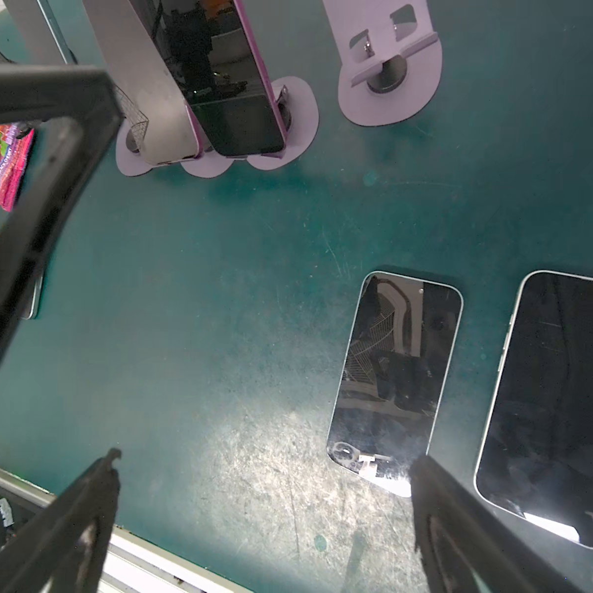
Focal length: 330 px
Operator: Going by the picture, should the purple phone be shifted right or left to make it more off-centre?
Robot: Left.
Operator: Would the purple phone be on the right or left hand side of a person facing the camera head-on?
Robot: Right.
